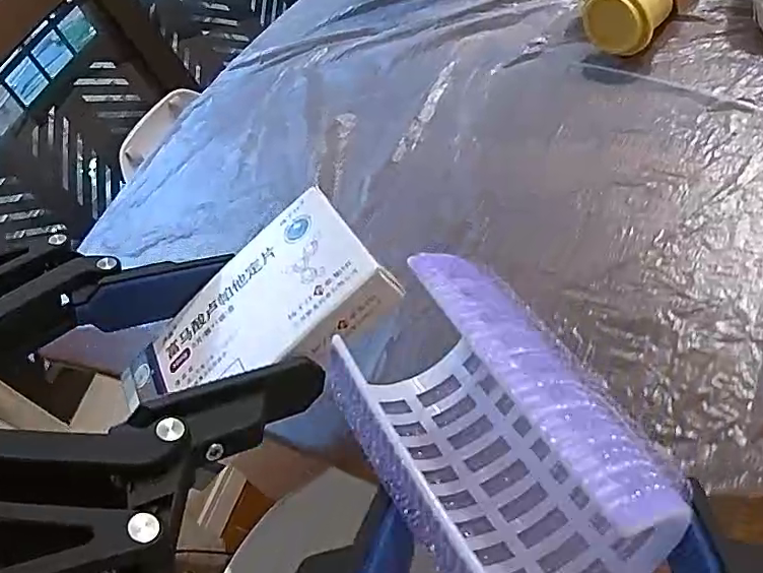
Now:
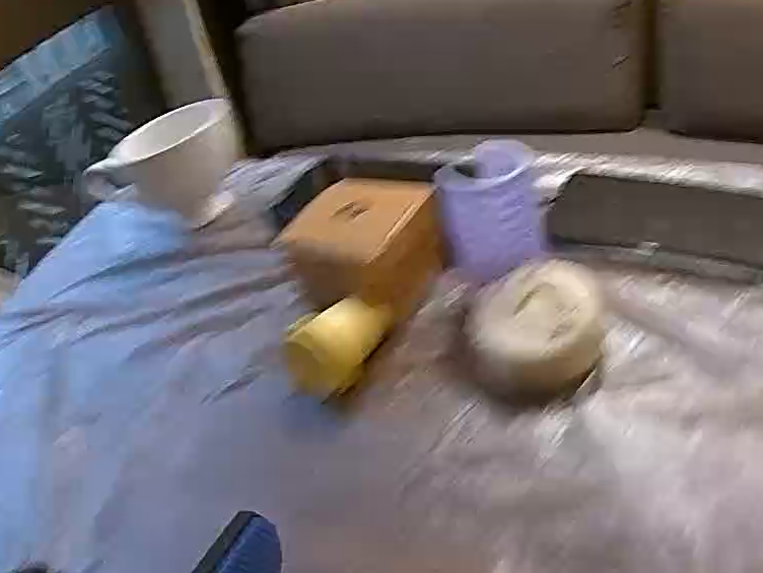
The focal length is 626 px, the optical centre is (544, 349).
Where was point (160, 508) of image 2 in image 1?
[450, 150]
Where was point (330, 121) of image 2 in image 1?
out of view
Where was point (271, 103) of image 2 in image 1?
out of view
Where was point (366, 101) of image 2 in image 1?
out of view
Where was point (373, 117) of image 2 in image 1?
out of view
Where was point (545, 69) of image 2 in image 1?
out of view
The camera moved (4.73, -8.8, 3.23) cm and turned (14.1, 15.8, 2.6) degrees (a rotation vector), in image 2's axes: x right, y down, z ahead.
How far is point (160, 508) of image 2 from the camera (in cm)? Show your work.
Same point in image 1: (450, 150)
Lens distortion: too large to triangulate
Depth ≈ 22.7 cm
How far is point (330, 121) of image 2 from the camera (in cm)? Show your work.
Same point in image 1: out of view, so can't triangulate
Depth ≈ 135.1 cm
